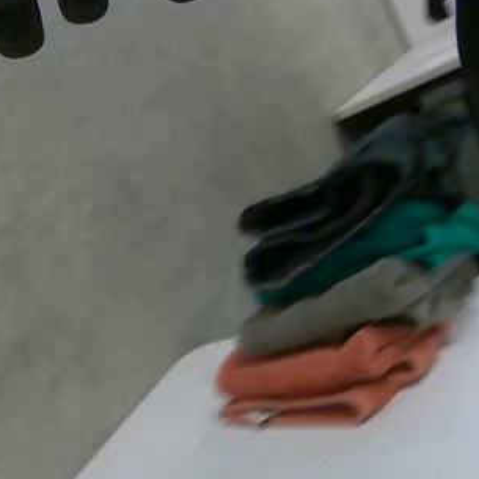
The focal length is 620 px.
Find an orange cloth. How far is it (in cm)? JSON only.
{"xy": [341, 385], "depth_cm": 55.8}
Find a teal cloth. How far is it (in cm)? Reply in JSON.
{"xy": [429, 233], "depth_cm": 55.0}
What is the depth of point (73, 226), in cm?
86.3
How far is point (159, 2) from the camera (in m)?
1.21
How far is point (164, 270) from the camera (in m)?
0.98
